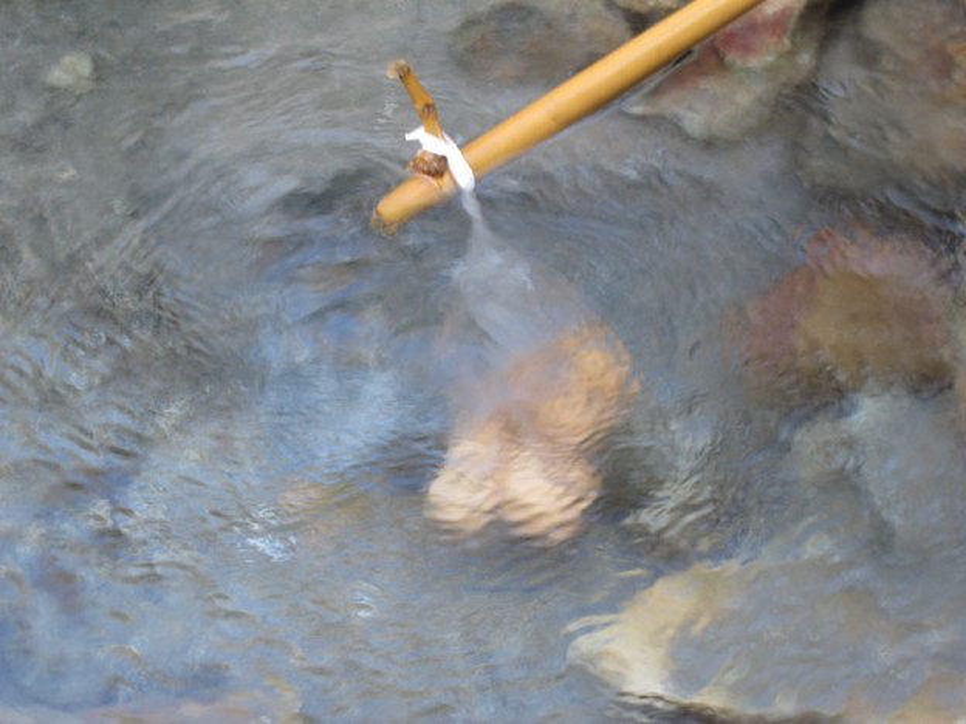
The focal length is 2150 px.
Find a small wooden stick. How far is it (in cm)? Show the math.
Location: (424, 115)
Endpoints: (404, 61), (438, 178)
Span in the image = sqrt((438 - 404)^2 + (178 - 61)^2) = 122 px
Actual span: about 5.9 cm
Depth = focal length * actual span / span in the image = 2150 * 5.9 / 122 = 104.0 cm
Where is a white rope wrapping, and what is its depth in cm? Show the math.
Location: (449, 155)
Endpoints: (415, 129), (476, 184)
Span in the image = sqrt((476 - 415)^2 + (184 - 129)^2) = 82 px
Actual span: about 4.1 cm
Depth = focal length * actual span / span in the image = 2150 * 4.1 / 82 = 107.5 cm
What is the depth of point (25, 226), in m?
1.162
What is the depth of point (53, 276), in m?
1.155
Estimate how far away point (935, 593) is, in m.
1.016
